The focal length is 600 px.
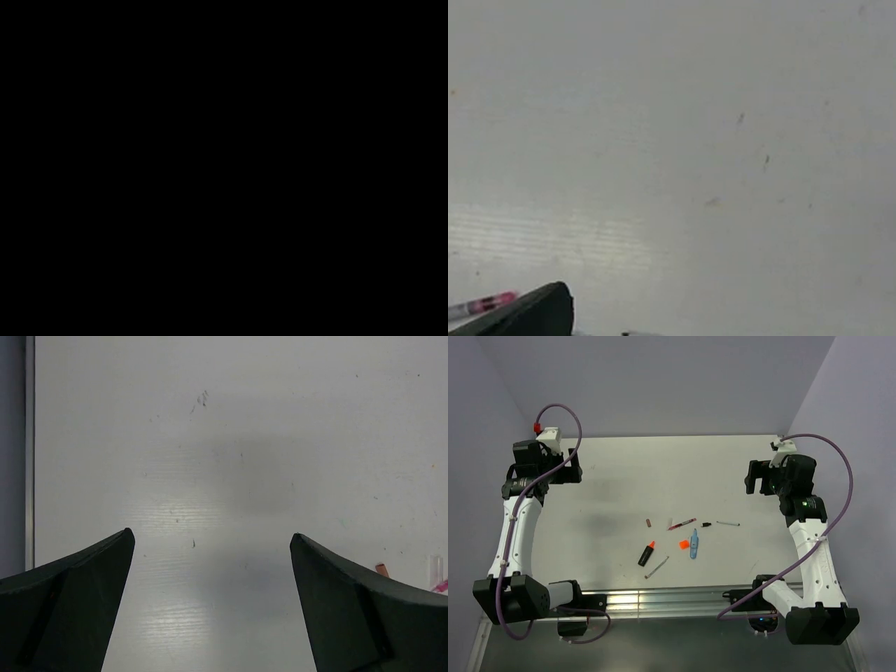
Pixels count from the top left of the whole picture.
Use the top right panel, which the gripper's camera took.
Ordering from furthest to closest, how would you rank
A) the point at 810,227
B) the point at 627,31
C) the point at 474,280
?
the point at 627,31 → the point at 474,280 → the point at 810,227

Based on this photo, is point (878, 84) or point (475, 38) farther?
point (475, 38)

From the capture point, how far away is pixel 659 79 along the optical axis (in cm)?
44.5

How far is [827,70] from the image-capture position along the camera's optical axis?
42.3cm

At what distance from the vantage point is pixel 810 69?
426 millimetres

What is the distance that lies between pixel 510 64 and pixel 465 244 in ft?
0.446

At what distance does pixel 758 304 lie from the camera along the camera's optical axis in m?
0.387

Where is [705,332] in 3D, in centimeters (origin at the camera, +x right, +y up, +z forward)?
(2.2, -10.9, 38.9)

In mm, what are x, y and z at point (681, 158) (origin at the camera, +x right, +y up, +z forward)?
(7, 6, 425)

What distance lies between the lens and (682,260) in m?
0.405

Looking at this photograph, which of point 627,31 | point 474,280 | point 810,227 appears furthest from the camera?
point 627,31

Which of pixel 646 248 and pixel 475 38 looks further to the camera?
pixel 475 38

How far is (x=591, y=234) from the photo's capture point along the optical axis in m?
0.423

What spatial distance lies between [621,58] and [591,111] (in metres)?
0.046

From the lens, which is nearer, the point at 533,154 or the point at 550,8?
the point at 533,154

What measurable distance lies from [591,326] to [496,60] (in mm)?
212

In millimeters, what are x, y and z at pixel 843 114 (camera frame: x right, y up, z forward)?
(120, 38, 412)

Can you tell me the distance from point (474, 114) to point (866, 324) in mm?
317

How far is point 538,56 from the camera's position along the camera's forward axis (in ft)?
1.538

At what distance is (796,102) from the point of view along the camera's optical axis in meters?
0.421

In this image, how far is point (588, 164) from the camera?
437 mm

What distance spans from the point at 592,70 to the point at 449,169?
0.126 meters
